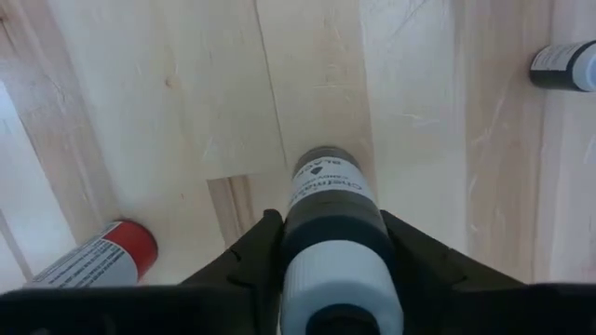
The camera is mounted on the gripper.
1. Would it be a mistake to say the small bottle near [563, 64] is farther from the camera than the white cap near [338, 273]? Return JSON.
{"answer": "no"}
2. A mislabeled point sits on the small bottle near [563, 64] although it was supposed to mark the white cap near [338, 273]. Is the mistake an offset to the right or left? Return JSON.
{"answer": "right"}
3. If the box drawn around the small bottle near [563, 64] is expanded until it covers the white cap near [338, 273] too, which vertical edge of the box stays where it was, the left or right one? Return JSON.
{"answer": "right"}
